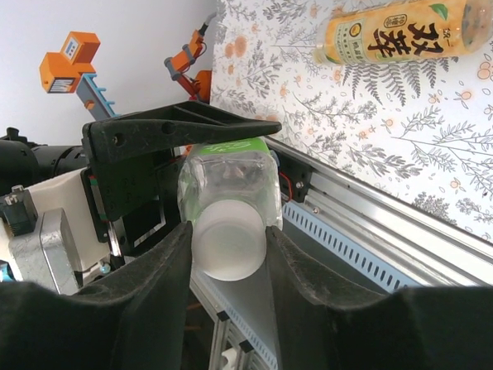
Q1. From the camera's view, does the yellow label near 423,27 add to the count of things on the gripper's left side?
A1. No

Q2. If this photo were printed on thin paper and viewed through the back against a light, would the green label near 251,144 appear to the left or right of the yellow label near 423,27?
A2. Right

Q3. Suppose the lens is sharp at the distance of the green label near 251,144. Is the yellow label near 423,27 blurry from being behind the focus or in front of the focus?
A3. Behind the focus

